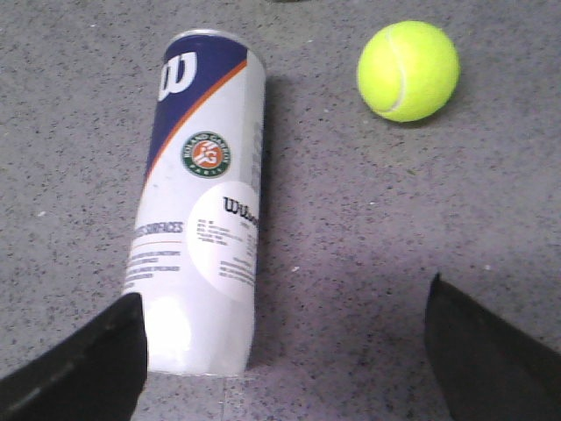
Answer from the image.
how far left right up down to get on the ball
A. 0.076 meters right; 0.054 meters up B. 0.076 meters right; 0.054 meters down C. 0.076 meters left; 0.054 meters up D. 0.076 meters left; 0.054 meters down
A
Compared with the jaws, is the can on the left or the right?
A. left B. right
A
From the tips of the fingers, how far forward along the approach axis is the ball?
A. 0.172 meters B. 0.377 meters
A
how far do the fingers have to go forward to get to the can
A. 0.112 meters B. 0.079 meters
A
